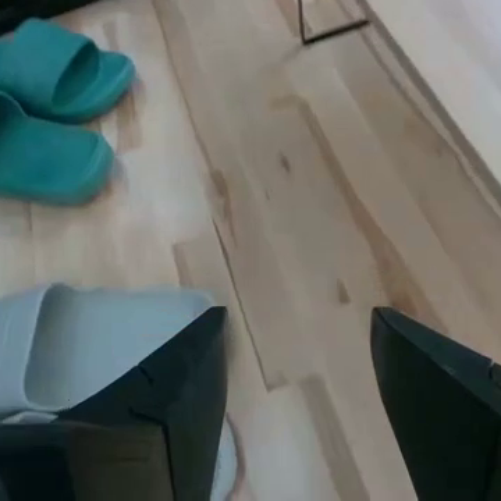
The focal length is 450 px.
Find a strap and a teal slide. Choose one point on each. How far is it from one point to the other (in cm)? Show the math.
Strap: at (42, 50), depth ≈ 49.0 cm
Teal slide: at (67, 78), depth ≈ 49.8 cm
Gap across the image ≈ 3.7 cm
Depth gap = 49.8 − 49.0 = 0.8 cm
Straight-line distance = √(gap across the image² + depth gap²) = √(3.7² + 0.8²) = 3.8 cm
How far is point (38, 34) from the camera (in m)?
0.498
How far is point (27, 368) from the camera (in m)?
0.323
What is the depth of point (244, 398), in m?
0.347
